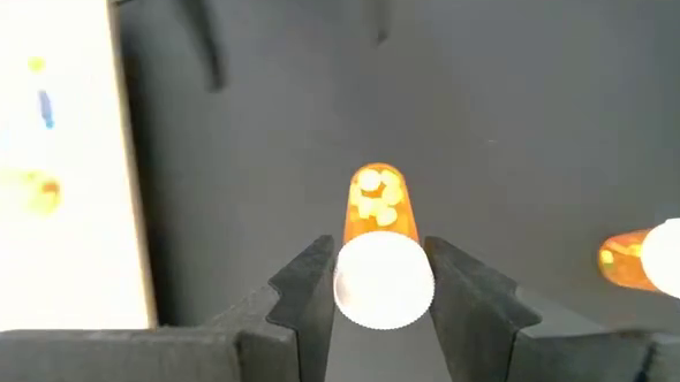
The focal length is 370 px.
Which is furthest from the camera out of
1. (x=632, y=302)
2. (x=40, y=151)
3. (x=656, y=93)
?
(x=40, y=151)

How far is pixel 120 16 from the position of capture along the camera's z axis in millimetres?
387

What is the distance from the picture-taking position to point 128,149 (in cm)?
31.0

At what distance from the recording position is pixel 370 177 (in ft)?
0.44

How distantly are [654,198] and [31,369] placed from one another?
355 millimetres

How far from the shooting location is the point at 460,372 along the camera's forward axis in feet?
0.26

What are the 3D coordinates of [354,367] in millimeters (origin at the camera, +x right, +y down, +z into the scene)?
(11, 137, 287)

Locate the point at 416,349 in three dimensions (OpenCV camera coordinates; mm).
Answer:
(58, 121, 282)

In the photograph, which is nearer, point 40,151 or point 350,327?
point 350,327

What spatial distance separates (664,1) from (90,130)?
481 mm

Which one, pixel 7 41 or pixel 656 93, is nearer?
pixel 656 93

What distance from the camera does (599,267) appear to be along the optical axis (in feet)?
0.89

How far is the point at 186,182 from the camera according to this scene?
340mm

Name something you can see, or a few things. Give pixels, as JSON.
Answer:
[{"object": "orange medicine bottle", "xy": [378, 231]}]

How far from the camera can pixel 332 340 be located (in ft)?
0.96

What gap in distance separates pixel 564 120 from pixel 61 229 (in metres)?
0.41

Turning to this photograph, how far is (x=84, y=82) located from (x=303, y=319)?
356 mm

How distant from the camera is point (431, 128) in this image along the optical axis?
31.0 cm
